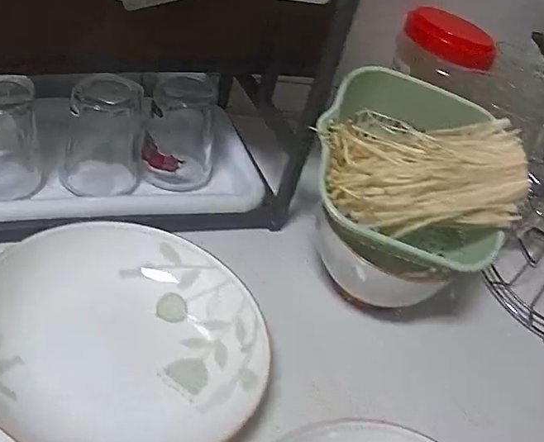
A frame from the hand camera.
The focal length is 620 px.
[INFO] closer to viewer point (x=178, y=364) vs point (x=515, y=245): point (x=178, y=364)
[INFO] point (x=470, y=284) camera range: 544 mm
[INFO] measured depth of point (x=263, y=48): 490 mm
